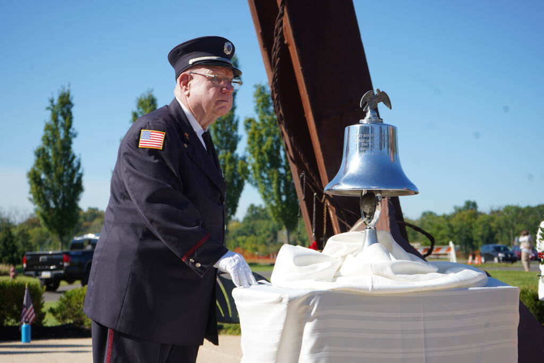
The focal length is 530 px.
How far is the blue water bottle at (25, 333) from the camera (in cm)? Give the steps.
Edges: (26, 323), (26, 343)
True span ≈ 25.6 cm
Apparent span = 343 - 323 = 20 px
Depth = focal length × true span / apparent span = 530 × 25.6 / 20 = 678.4 cm
